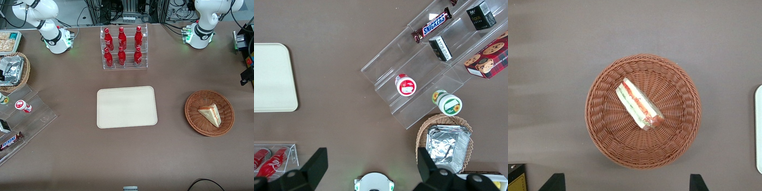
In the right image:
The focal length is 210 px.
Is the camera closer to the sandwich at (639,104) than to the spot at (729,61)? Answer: yes
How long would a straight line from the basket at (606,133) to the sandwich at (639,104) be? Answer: 15.2 cm
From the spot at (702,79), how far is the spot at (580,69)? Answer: 33.3 cm
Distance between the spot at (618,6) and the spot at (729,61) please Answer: 33.2 cm
